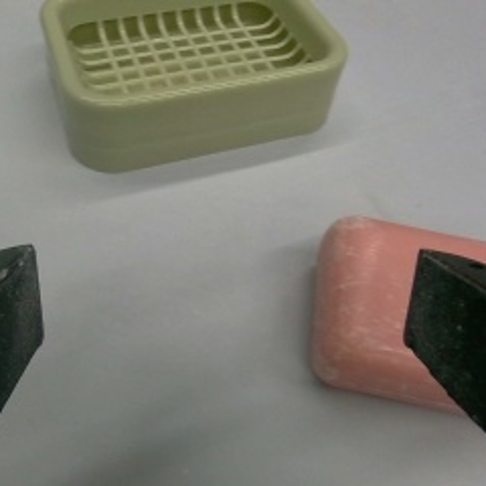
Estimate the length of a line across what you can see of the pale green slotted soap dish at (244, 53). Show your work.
Actual size ≈ 11.4 cm
Edges: (55, 86), (335, 86)
Size in the image = 335 − 55 = 280 px
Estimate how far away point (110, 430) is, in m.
0.129
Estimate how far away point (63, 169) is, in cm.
18.2
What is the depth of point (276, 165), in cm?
19.0
